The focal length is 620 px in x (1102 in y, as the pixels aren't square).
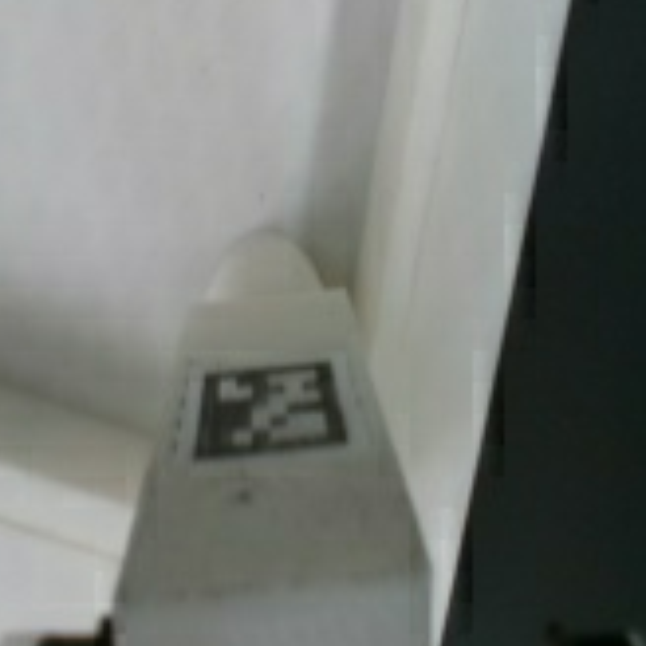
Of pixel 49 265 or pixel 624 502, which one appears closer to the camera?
pixel 49 265

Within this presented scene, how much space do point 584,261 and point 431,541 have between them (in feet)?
0.20

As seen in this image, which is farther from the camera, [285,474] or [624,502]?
[624,502]

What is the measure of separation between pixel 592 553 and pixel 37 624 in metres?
0.14

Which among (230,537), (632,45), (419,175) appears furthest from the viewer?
(632,45)

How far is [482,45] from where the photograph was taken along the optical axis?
0.12 meters

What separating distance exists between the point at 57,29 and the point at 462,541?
123mm

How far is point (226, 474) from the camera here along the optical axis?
0.07 meters

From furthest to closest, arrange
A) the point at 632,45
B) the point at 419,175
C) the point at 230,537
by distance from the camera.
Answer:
1. the point at 632,45
2. the point at 419,175
3. the point at 230,537

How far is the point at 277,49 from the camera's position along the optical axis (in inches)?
5.64

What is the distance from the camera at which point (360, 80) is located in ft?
0.48

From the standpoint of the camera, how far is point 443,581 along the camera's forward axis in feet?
0.45

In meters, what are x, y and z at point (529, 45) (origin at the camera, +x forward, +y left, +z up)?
(0.125, -0.040, 0.031)

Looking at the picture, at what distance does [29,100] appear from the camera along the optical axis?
13.8cm

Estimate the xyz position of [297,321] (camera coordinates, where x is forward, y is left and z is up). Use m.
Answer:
(0.110, 0.005, 0.000)

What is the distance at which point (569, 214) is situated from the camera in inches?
6.32

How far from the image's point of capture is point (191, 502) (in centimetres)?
6.8

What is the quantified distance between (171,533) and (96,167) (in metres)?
0.09

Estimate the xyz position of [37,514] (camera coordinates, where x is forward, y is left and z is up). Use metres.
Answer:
(0.125, 0.059, -0.022)

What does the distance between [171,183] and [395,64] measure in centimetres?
5.4

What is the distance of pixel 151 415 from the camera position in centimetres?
15.0

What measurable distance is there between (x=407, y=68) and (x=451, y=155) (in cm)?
1.5

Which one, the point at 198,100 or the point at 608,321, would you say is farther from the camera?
the point at 608,321
